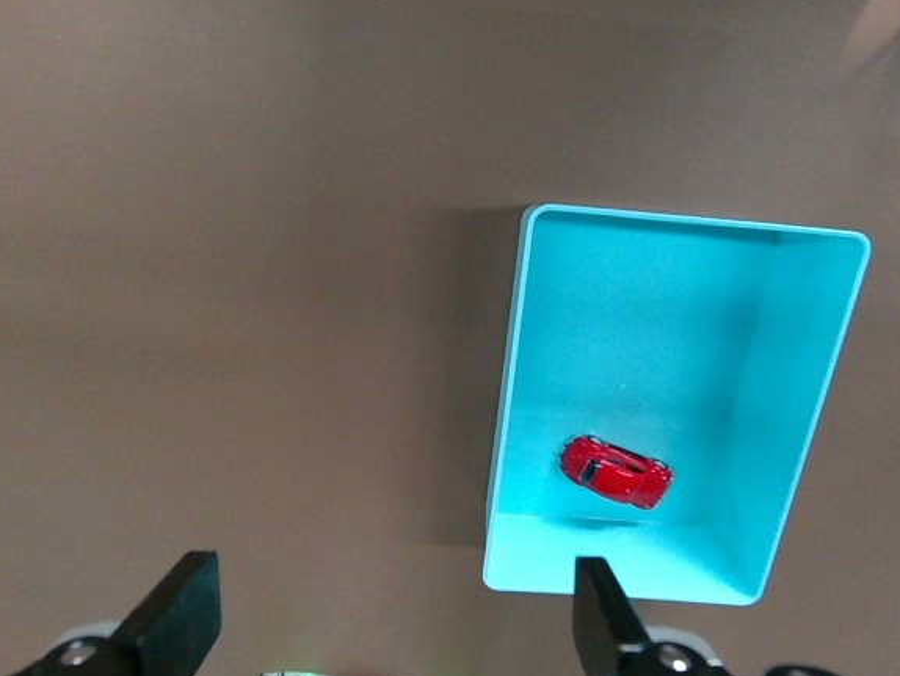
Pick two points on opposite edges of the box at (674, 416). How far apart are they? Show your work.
Actual span ~ 32.5 cm
Edge pixels: (656, 600), (694, 219)
Apparent span = sqrt((694 - 656)**2 + (600 - 219)**2) = 383 px
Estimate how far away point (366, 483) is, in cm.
57.4
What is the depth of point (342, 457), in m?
0.566
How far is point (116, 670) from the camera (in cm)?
10.4
